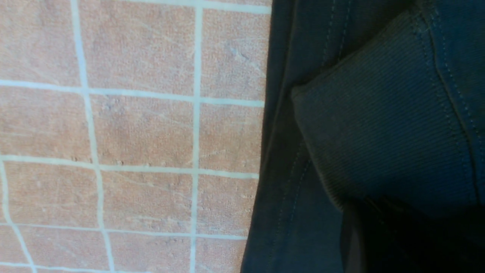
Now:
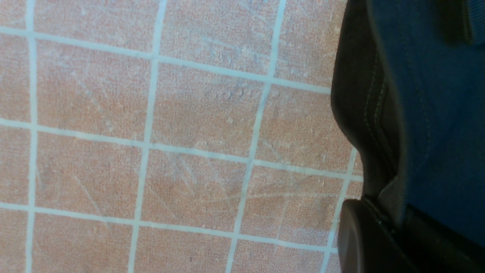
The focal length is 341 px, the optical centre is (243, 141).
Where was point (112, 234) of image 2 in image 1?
out of view
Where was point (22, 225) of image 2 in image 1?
out of view
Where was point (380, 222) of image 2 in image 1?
on the gripper
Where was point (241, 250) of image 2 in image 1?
out of view
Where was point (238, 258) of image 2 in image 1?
out of view
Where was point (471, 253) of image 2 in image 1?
on the gripper
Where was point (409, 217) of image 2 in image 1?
on the gripper
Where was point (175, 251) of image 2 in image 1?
out of view
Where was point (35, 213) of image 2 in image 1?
out of view
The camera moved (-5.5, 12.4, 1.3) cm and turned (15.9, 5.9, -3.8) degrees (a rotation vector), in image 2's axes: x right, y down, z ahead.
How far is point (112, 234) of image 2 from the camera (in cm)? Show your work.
Same point in image 1: out of view, so can't triangulate
Estimated depth ≈ 16.8 cm
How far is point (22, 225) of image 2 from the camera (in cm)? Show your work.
Same point in image 1: out of view, so can't triangulate
Estimated depth ≈ 16.4 cm
